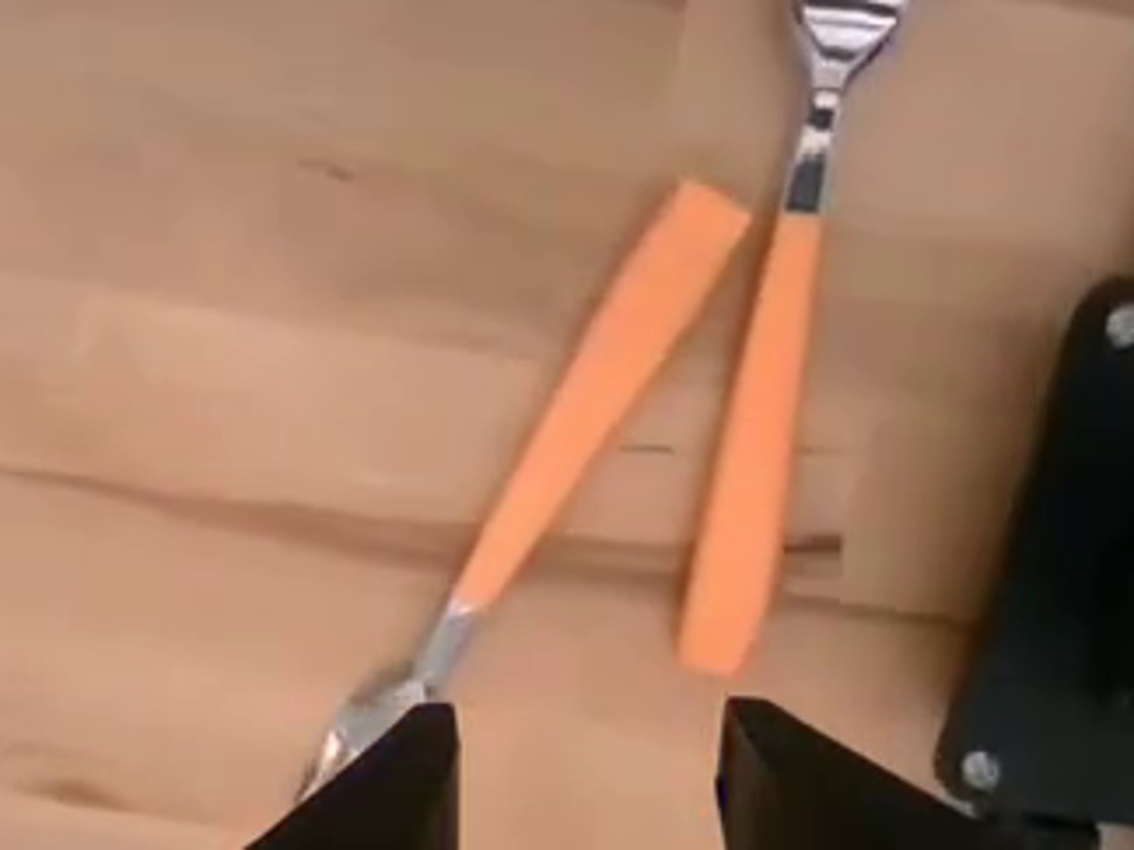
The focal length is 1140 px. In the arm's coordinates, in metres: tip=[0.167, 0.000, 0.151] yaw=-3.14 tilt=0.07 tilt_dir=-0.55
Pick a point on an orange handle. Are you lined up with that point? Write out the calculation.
Orange handle: pixel (670, 267)
Going straight down, the gripper lands at: (585, 411)
Gap right in the picture ≈ 0.017 m
Gap up in the picture ≈ 0.033 m
Picture right, in the arm's axes = (cos(yaw), sin(yaw)) = (cos(-3.14), sin(-3.14)) = (-1.000, -0.002)
Picture up, in the arm's axes = (-sin(yaw), cos(yaw)) = (0.002, -1.000)
Move = gap right × picture right + gap up × picture up = 0.017 × (-1.000, -0.002) + 0.033 × (0.002, -1.000) = (-0.017, -0.033) m
Target = tip + move = (0.167, 0.000) + (-0.017, -0.033) = (0.150, -0.033) m
Distance to move = √((-0.017)² + (-0.033)²) = 0.037 m
Lined up (within 0.02 m)? 0.037 ≥ 0.02, so no
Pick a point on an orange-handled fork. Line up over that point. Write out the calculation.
Orange-handled fork: pixel (719, 648)
Going straight down, the gripper lands at: (585, 411)
Gap right in the picture ≈ 0.034 m
Gap up in the picture ≈ -0.057 m
Picture right, in the arm's axes = (cos(yaw), sin(yaw)) = (cos(-3.14), sin(-3.14)) = (-1.000, -0.002)
Picture up, in the arm's axes = (-sin(yaw), cos(yaw)) = (0.002, -1.000)
Move = gap right × picture right + gap up × picture up = 0.034 × (-1.000, -0.002) + (-0.057) × (0.002, -1.000) = (-0.034, 0.057) m
Target = tip + move = (0.167, 0.000) + (-0.034, 0.057) = (0.133, 0.057) m
Distance to move = √((-0.034)² + 0.057²) = 0.066 m
Lined up to begin with (within 0.02 m)? 0.066 ≥ 0.02, so no
